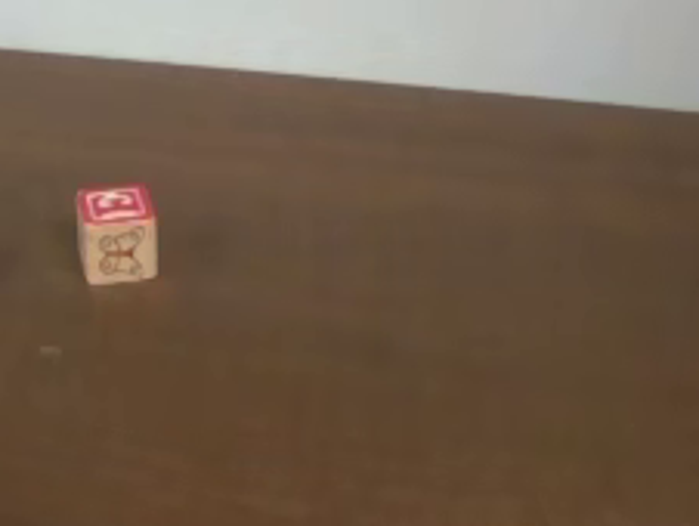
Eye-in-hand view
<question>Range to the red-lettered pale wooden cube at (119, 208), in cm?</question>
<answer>Roughly 42.1cm from the viewpoint.</answer>
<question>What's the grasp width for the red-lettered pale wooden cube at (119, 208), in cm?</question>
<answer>It's about 3.2cm across.</answer>
